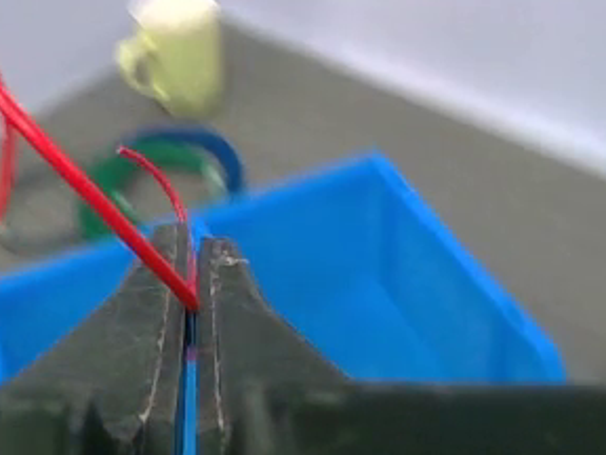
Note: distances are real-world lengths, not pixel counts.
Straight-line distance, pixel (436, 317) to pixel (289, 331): 49.1 centimetres.
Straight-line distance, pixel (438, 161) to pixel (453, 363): 24.3 centimetres.
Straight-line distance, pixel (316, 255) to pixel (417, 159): 19.0 centimetres.
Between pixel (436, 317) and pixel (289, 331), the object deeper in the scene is pixel (436, 317).
